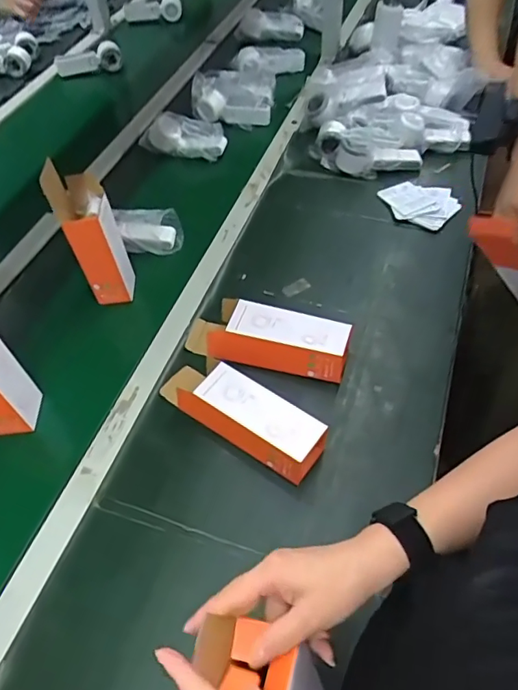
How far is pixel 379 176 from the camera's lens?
3.430ft

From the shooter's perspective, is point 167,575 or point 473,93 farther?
point 473,93

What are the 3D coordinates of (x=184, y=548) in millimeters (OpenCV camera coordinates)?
(-91, 248, 626)

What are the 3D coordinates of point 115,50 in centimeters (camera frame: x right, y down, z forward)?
(-36.4, -75.1, 131.2)

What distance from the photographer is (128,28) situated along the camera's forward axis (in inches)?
59.73

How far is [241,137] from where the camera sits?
1177mm

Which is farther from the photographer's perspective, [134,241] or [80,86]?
[80,86]

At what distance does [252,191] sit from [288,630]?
836 mm

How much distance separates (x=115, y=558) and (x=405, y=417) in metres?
0.42

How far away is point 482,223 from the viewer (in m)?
0.53

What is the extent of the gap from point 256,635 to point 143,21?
5.416 feet

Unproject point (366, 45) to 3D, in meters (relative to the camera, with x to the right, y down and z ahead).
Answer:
(0.260, -0.724, 1.247)

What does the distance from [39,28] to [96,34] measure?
24.9cm

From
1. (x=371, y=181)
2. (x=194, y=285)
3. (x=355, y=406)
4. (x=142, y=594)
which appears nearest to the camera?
(x=142, y=594)

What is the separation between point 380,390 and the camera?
0.73 m

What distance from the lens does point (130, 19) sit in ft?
4.95

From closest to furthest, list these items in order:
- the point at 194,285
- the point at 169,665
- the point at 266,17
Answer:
1. the point at 169,665
2. the point at 194,285
3. the point at 266,17

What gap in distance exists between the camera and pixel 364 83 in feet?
3.65

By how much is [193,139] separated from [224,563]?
2.779 feet

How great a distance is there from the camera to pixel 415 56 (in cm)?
130.6

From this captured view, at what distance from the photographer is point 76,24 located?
1522 millimetres

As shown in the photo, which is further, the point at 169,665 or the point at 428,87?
the point at 428,87

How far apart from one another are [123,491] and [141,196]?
0.78m
